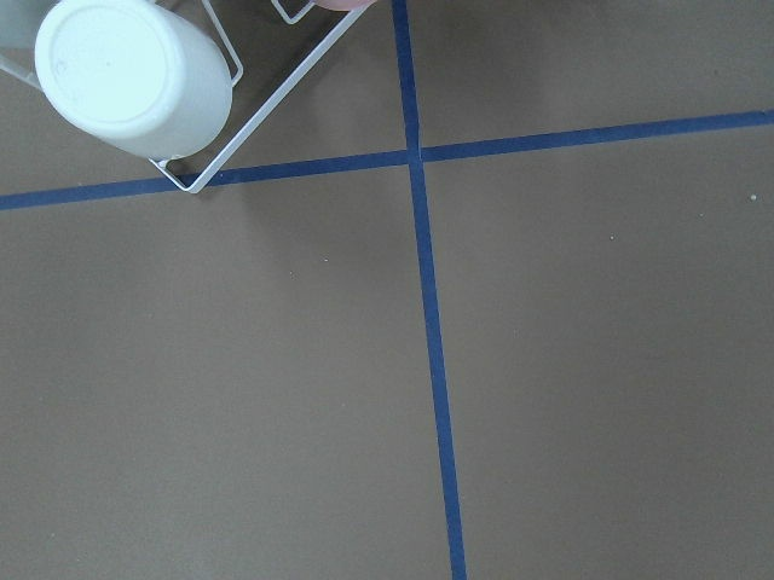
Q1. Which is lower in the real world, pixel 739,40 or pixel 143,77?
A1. pixel 739,40

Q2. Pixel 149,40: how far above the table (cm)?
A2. 15.7

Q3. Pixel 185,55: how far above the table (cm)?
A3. 14.7

